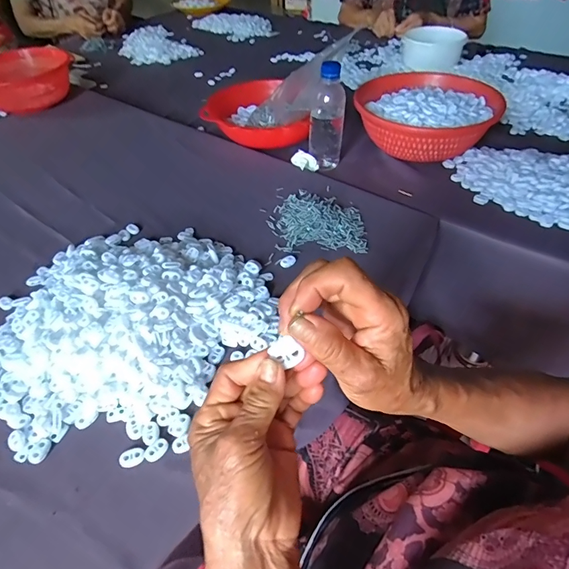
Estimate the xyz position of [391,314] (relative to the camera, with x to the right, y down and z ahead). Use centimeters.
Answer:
(6.3, 1.7, 23.8)

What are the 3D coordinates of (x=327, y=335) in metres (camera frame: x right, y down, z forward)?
(0.025, 0.029, 0.235)

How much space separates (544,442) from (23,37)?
2037 mm

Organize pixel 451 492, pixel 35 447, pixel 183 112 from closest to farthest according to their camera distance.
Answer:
pixel 451 492
pixel 35 447
pixel 183 112

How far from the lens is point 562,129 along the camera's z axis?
0.821 m

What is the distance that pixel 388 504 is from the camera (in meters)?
0.351

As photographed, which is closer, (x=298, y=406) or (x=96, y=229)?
(x=298, y=406)

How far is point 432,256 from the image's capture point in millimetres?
672

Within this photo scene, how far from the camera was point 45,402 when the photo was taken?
41.3cm

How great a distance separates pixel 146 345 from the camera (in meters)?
0.433

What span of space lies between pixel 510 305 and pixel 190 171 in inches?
23.71

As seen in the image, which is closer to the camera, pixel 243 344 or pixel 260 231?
pixel 243 344

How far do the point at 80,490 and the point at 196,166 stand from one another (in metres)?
0.588

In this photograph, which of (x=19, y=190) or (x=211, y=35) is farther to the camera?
(x=211, y=35)

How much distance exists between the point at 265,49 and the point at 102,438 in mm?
1317

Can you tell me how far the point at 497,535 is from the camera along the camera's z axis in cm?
26.2

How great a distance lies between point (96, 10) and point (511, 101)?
151.6 cm

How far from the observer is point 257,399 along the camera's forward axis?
9.43 inches

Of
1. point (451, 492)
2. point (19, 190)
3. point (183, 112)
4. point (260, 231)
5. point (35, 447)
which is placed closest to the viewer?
point (451, 492)

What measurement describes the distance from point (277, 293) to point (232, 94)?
0.550 metres

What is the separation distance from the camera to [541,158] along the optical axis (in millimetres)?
717

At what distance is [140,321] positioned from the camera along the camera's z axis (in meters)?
0.443

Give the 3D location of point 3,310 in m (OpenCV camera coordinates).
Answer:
(-0.357, 0.033, 0.516)
